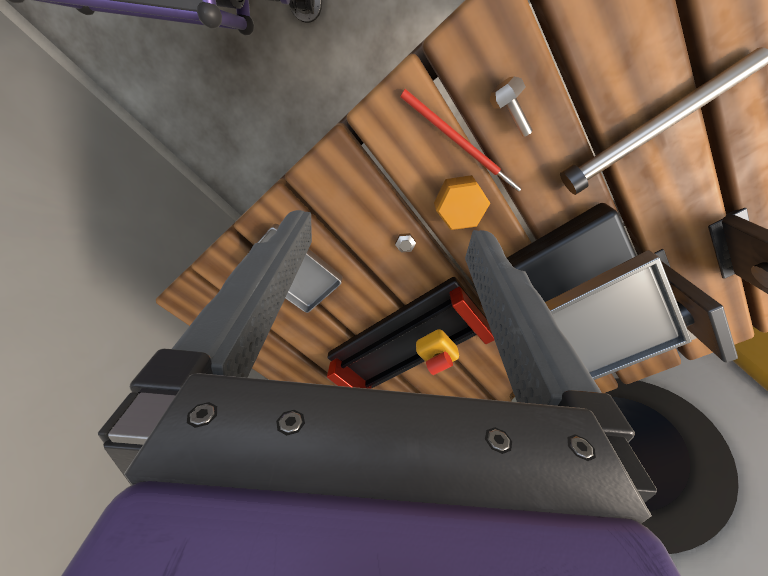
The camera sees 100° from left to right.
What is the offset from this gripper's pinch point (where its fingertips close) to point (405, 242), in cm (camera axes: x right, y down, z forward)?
(2.7, -3.8, 29.3)

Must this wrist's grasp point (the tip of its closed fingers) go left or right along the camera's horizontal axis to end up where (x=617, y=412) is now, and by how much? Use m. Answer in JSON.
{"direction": "right", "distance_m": 0.052}

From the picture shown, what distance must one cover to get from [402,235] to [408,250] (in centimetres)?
2.4

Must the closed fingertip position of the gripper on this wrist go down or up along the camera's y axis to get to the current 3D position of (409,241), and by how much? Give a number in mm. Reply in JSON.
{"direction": "up", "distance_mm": 39}

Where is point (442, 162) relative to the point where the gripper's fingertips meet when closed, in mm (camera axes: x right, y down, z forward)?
(71, -132, 243)

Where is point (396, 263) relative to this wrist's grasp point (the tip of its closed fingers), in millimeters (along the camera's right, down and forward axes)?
(16, -11, 328)

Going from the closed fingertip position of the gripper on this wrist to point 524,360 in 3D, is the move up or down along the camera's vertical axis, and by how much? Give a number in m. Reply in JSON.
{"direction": "down", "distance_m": 0.048}

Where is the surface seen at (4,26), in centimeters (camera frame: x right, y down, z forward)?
(-102.9, -70.9, 87.4)

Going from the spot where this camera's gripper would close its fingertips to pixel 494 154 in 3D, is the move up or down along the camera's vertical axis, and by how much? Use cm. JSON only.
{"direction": "up", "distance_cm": 14.0}

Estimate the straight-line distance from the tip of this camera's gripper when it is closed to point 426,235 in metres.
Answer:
0.314

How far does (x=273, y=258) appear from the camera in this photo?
119mm

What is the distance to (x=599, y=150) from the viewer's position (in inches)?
15.89

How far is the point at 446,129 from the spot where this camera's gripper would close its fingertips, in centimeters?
27.5

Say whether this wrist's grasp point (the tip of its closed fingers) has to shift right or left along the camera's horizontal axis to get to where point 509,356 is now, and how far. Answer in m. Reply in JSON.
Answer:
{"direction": "right", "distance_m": 0.038}

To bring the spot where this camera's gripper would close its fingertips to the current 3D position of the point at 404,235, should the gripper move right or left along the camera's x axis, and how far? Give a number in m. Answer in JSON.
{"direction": "right", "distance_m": 0.026}

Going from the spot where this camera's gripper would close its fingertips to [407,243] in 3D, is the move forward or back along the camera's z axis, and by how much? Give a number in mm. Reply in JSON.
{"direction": "forward", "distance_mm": 294}

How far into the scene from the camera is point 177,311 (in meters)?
0.562

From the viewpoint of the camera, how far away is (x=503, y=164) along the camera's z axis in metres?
0.408

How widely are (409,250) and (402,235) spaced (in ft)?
0.081

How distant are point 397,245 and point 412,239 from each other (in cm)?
2.3
